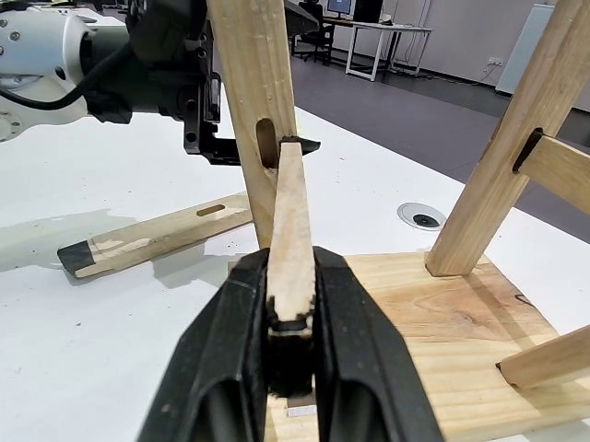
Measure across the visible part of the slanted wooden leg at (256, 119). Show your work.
Real span ≈ 3.4 cm
Edges: (233, 124), (294, 112)
Span in the image = √((294 − 233)² + (124 − 112)²) = 62 px
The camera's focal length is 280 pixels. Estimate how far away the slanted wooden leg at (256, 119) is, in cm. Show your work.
Depth = focal length × real span / span in the image = 280 × 3.4 / 62 = 15.4 cm
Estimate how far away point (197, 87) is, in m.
0.181
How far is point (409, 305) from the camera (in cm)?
21.8
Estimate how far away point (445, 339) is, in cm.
19.8
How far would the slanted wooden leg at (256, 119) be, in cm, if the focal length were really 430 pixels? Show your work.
Depth = focal length × real span / span in the image = 430 × 3.4 / 62 = 23.6 cm
